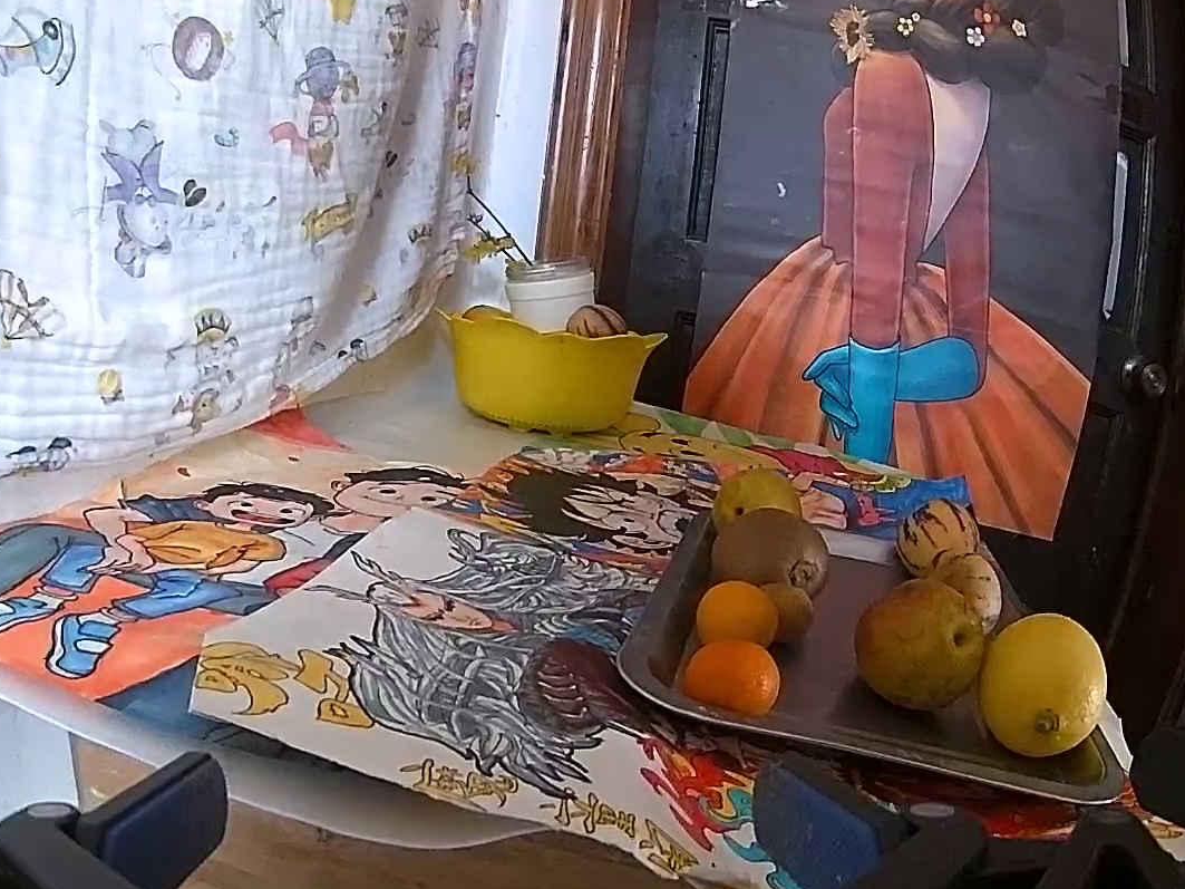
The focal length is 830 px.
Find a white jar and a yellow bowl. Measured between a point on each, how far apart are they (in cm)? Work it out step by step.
White jar: at (547, 291), depth ≈ 70.0 cm
Yellow bowl: at (560, 382), depth ≈ 69.8 cm
Offset in the image plane ≈ 8.4 cm
Depth offset = 70.0 - 69.8 = 0.2 cm
Distance = √(offset in the image plane² + depth offset²) = √(8.4² + 0.2²) = 8.4 cm
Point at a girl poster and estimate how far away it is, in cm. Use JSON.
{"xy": [919, 125], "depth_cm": 88.4}
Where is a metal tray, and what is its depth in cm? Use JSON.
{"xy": [819, 679], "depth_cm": 32.0}
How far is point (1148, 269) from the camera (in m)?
0.844
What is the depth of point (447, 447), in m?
0.649
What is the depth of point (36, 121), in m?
0.263
